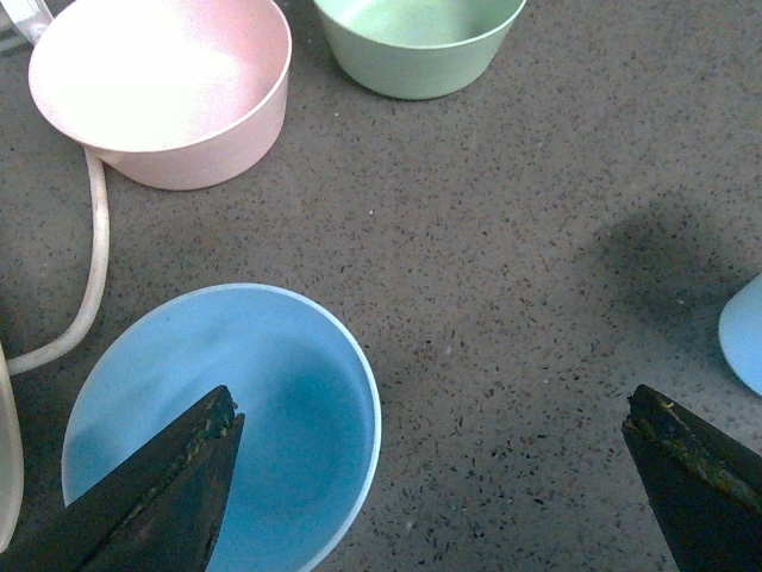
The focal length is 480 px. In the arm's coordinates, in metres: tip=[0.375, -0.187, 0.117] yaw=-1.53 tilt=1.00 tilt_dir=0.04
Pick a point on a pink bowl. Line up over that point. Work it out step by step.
Pink bowl: at (170, 88)
Spot straight below the gripper: (396, 460)
Error right in the picture ≈ -0.127 m
Error up in the picture ≈ 0.193 m
Picture right, in the arm's axes = (cos(yaw), sin(yaw)) = (cos(-1.53), sin(-1.53)) = (0.041, -0.999)
Picture up, in the arm's axes = (-sin(yaw), cos(yaw)) = (0.999, 0.041)
Move = error right × picture right + error up × picture up = -0.127 × (0.041, -0.999) + 0.193 × (0.999, 0.041) = (0.188, 0.135) m
Goal = tip + move = (0.375, -0.187) + (0.188, 0.135) = (0.563, -0.052) m
Length of the move = √(0.188² + 0.135²) = 0.231 m
Lined up before the move (within 0.02 m)? 0.231 ≥ 0.02, so no
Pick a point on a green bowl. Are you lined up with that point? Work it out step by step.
Green bowl: at (406, 48)
Spot straight below the gripper: (396, 460)
Error right in the picture ≈ 0.002 m
Error up in the picture ≈ 0.175 m
Picture right, in the arm's axes = (cos(yaw), sin(yaw)) = (cos(-1.53), sin(-1.53)) = (0.041, -0.999)
Picture up, in the arm's axes = (-sin(yaw), cos(yaw)) = (0.999, 0.041)
Move = error right × picture right + error up × picture up = 0.002 × (0.041, -0.999) + 0.175 × (0.999, 0.041) = (0.175, 0.005) m
Goal = tip + move = (0.375, -0.187) + (0.175, 0.005) = (0.550, -0.182) m
Length of the move = √(0.175² + 0.005²) = 0.175 m
Lined up (within 0.02 m)? 0.175 ≥ 0.02, so no
